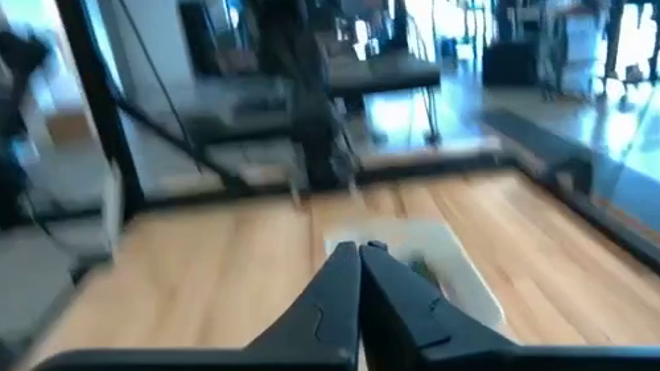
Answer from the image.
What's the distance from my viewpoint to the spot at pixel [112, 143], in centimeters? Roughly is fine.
74

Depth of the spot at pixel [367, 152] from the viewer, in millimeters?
919

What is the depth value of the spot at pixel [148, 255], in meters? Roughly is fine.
0.65

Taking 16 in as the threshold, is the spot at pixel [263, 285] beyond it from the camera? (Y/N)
Y.

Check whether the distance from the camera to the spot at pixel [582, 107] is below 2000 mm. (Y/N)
N.

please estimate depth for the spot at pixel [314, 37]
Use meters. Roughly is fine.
0.56

